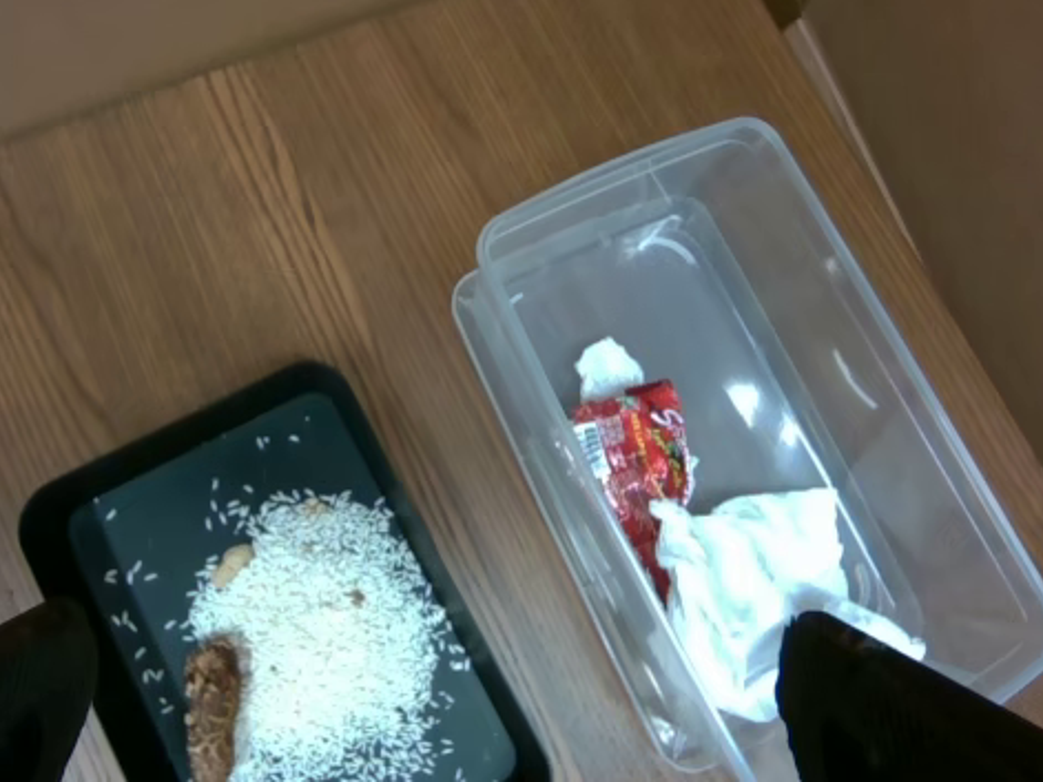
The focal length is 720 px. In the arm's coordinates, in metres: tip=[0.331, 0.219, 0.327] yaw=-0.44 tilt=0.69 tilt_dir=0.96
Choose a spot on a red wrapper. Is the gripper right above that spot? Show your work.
Red wrapper: at (627, 426)
Spot straight below the gripper: (354, 569)
Error right in the image: about 0.150 m
Error up in the image: about 0.081 m
Image right, in the arm's axes = (cos(yaw), sin(yaw)) = (cos(-0.44), sin(-0.44)) = (0.905, -0.426)
Image up, in the arm's axes = (-sin(yaw), cos(yaw)) = (0.426, 0.905)
Move = error right * image right + error up * image up = 0.150 * (0.905, -0.426) + 0.081 * (0.426, 0.905) = (0.170, 0.009) m
Target = tip + move = (0.331, 0.219) + (0.170, 0.009) = (0.501, 0.228) m
Length of the move = sqrt(0.170^2 + 0.009^2) = 0.170 m
Lined up (within 0.02 m)? 0.170 >= 0.02, so no
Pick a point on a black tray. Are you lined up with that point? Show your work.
Black tray: at (120, 515)
Spot straight below the gripper: (354, 569)
Error right in the image: about -0.131 m
Error up in the image: about 0.028 m
Image right, in the arm's axes = (cos(yaw), sin(yaw)) = (cos(-0.44), sin(-0.44)) = (0.905, -0.426)
Image up, in the arm's axes = (-sin(yaw), cos(yaw)) = (0.426, 0.905)
Move = error right * image right + error up * image up = -0.131 * (0.905, -0.426) + 0.028 * (0.426, 0.905) = (-0.107, 0.081) m
Target = tip + move = (0.331, 0.219) + (-0.107, 0.081) = (0.224, 0.300) m
Length of the move = sqrt((-0.107)^2 + 0.081^2) = 0.134 m
Lined up (within 0.02 m)? 0.134 >= 0.02, so no
